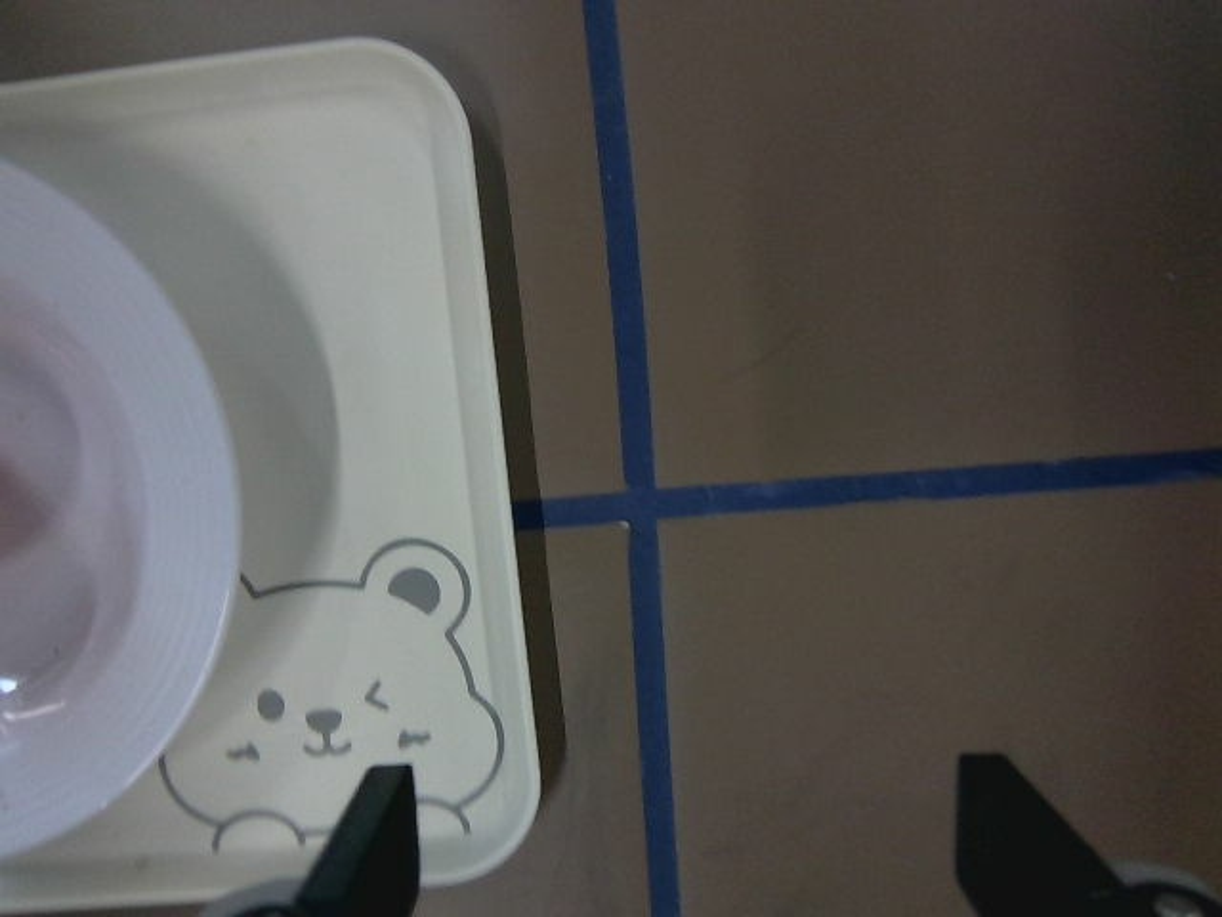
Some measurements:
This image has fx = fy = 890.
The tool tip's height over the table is 139 mm.
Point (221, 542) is 17 mm above the table.
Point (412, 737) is 0 mm above the table.
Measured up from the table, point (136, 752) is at 25 mm.
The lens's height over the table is 292 mm.
